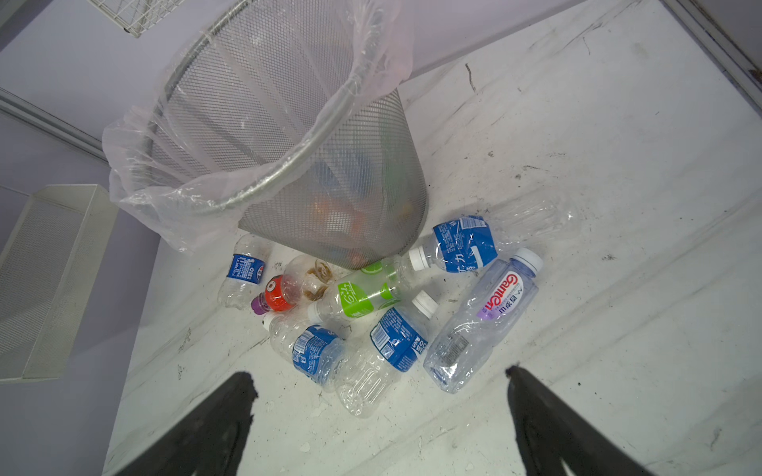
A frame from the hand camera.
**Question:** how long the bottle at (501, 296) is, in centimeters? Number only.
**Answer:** 18.3

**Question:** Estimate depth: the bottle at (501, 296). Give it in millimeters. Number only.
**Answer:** 304

